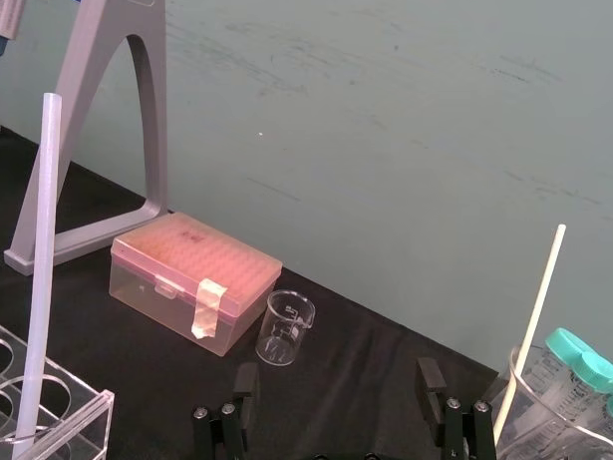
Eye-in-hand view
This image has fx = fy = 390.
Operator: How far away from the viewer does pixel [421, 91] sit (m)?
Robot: 0.599
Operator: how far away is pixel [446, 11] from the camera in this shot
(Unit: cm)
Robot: 55.6
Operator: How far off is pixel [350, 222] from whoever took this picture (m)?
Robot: 0.702
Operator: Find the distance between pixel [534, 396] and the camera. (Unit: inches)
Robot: 9.2
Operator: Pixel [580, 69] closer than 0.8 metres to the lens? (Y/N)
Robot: Y
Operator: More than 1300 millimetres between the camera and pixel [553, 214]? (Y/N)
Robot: N
